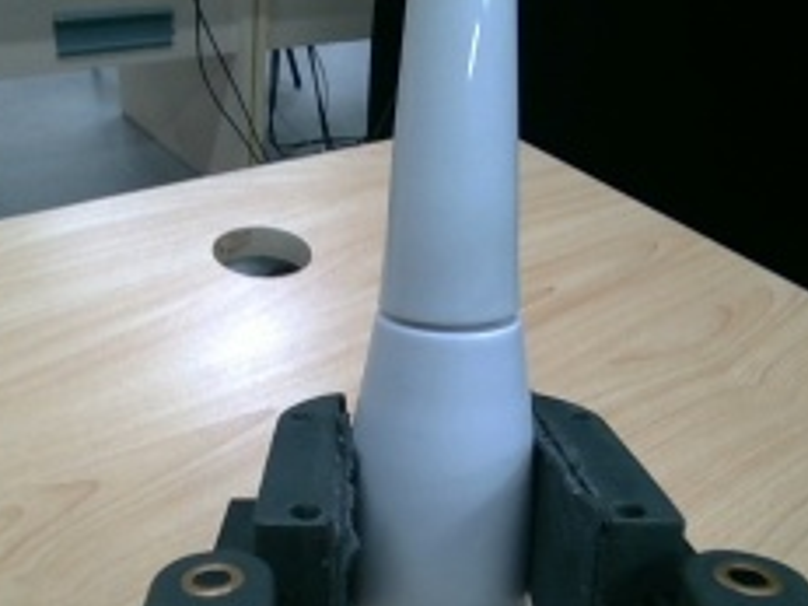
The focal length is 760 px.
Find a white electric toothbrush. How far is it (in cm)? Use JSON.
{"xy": [442, 418], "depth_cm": 8.9}
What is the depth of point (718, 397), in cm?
33.6
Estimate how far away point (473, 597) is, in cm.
9.5
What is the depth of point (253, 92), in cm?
148.5
